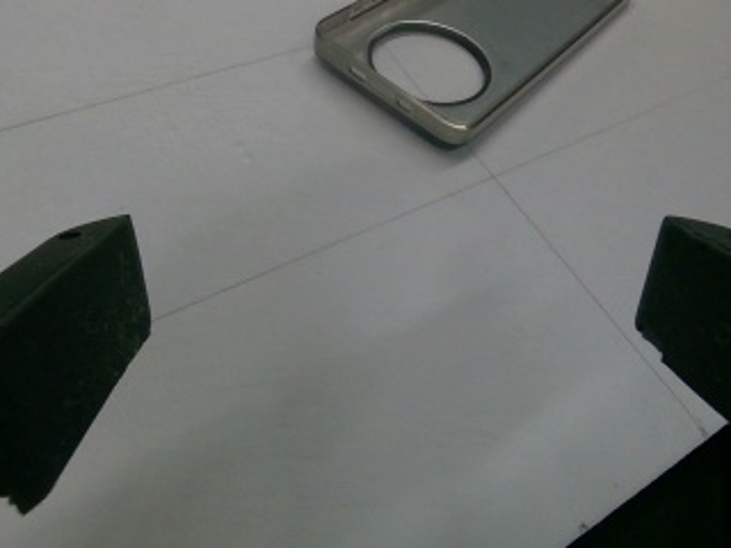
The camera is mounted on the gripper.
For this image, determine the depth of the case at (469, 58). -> 220 mm.
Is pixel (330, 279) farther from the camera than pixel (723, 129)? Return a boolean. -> False
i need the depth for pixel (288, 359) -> 145 mm.
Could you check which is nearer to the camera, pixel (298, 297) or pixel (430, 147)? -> Pixel (298, 297).
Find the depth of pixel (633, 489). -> 140 mm.
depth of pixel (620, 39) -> 237 mm.
